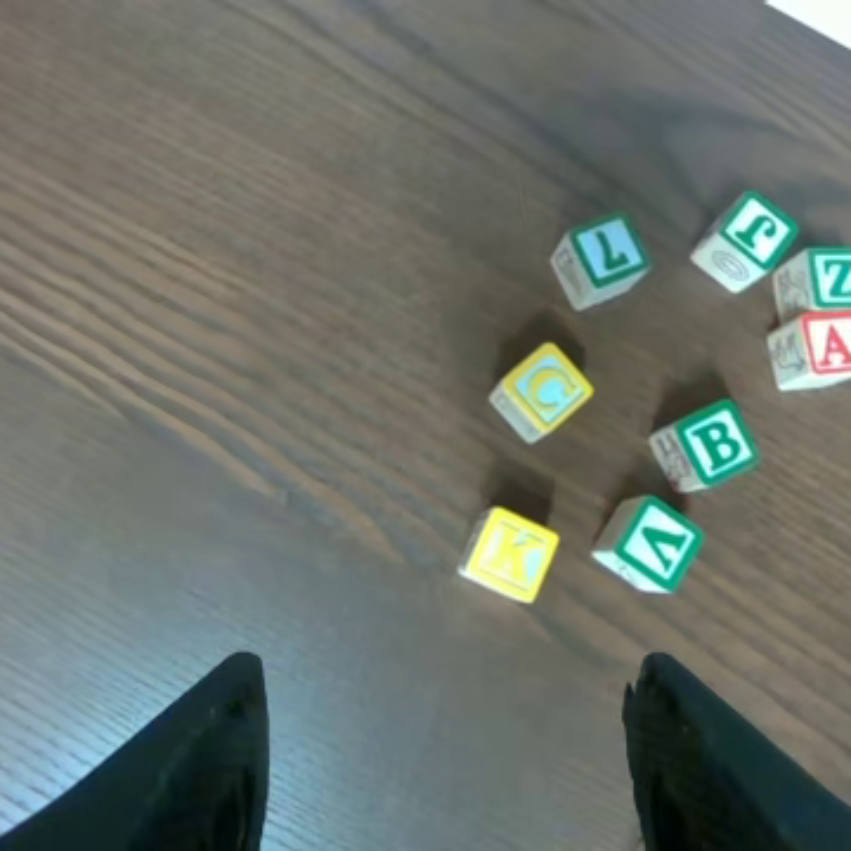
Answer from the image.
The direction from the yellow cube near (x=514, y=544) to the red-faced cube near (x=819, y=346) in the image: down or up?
up
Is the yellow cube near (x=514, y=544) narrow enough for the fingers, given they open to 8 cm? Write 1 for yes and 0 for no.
1
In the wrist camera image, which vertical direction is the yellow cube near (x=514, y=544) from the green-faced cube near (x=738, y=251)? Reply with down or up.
down
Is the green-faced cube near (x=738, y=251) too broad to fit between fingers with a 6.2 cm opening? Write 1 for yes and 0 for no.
0
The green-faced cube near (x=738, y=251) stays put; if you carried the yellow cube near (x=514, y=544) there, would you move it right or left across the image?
right
